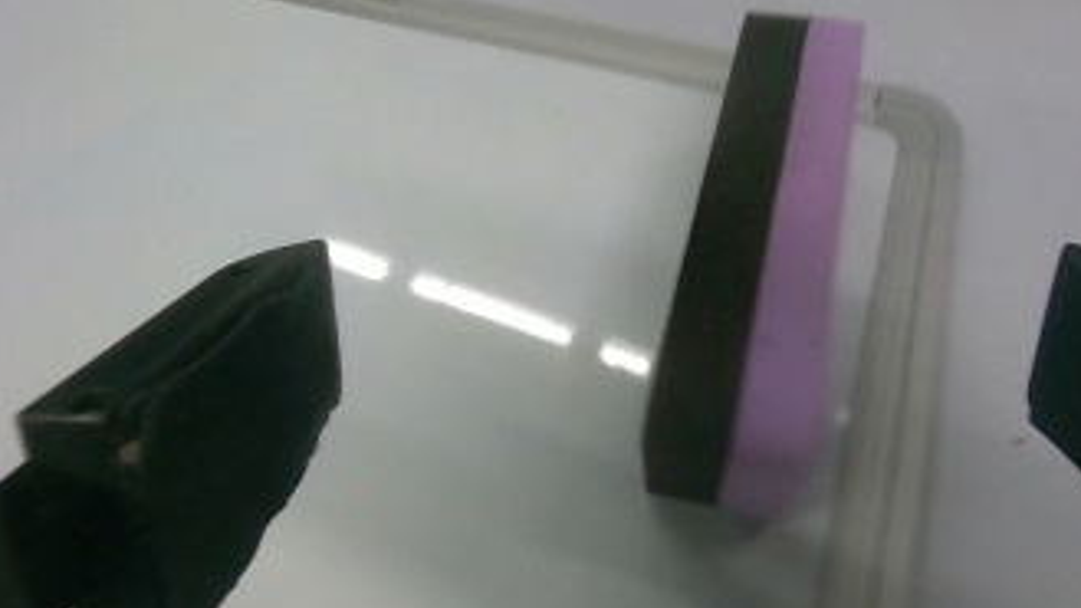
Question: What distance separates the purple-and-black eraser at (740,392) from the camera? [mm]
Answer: About 127mm.

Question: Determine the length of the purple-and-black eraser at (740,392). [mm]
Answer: around 112mm

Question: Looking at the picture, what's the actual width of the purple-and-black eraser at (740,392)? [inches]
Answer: Best guess: 1.1in.

